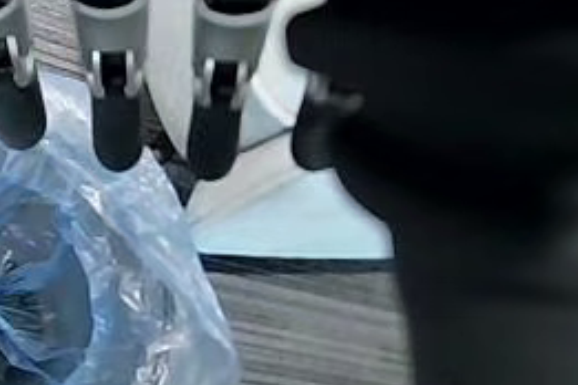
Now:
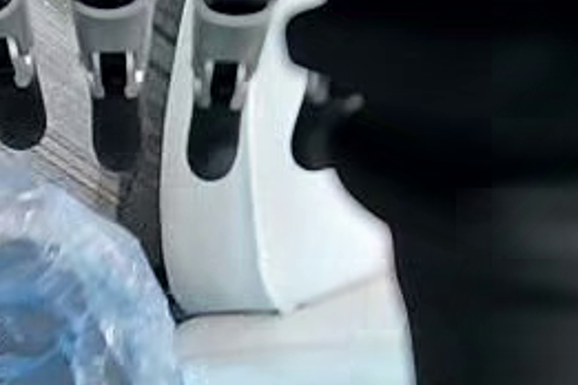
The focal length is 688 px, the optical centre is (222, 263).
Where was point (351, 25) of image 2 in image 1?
on the gripper
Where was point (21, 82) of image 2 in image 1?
on the gripper
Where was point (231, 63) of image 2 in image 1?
on the gripper
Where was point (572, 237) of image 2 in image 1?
on the gripper
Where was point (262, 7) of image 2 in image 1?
on the gripper
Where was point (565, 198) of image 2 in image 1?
on the gripper
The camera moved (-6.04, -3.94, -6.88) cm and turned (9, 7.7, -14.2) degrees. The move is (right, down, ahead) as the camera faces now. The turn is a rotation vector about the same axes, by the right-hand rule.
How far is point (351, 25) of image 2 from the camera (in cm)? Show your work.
In image 1: it moves with the camera, so can't triangulate
Depth by eye ≈ 6.1 cm
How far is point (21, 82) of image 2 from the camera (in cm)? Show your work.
In image 1: it moves with the camera, so can't triangulate
Depth by eye ≈ 16.9 cm
